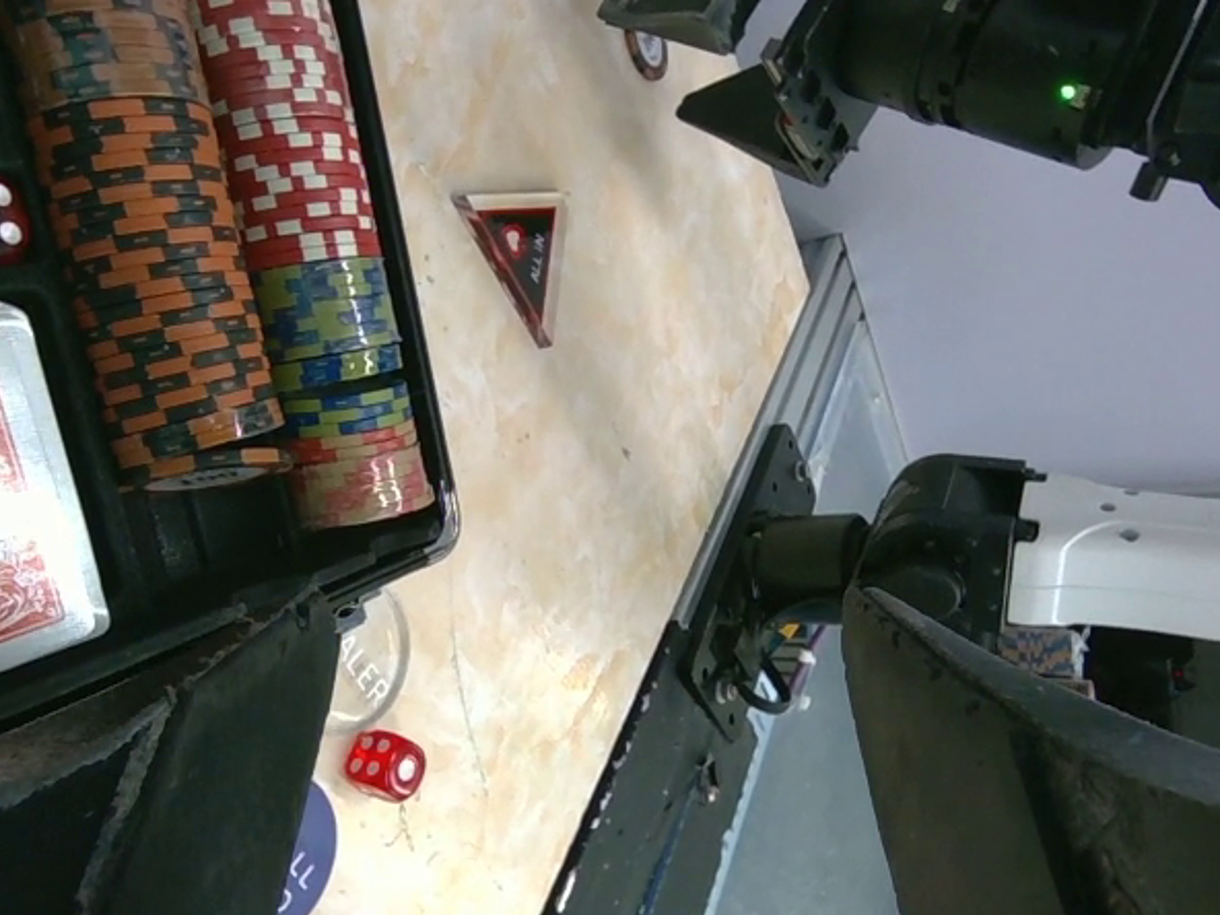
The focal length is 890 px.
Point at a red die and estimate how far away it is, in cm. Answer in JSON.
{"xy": [388, 763], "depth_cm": 27.3}
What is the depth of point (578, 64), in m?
0.408
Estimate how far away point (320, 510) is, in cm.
23.2
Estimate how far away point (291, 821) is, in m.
0.127
